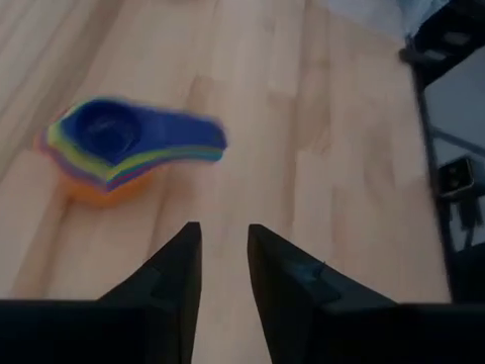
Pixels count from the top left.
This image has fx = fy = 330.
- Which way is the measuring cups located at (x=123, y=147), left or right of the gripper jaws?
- Left
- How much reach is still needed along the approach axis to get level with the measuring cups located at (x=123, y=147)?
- About 0.150 m
